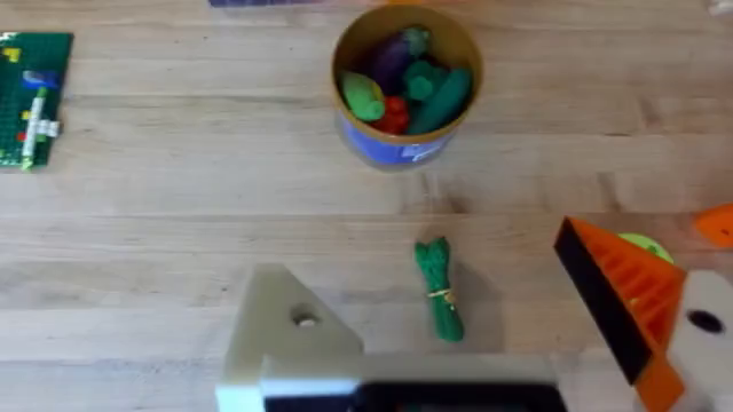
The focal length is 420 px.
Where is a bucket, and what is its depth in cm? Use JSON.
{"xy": [403, 85], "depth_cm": 42.0}
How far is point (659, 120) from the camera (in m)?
0.475
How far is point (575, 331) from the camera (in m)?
0.415
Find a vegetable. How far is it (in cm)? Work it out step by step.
Location: (438, 290)
Edge pixels: (430, 241), (447, 341)
Apparent span = √((447 - 430)² + (341 - 241)²) = 101 px
Physical span ≈ 9.5 cm
Distance from the camera = focal length · physical span / apparent span = 420 · 9.5 / 101 = 39.5 cm
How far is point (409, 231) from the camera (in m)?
0.434
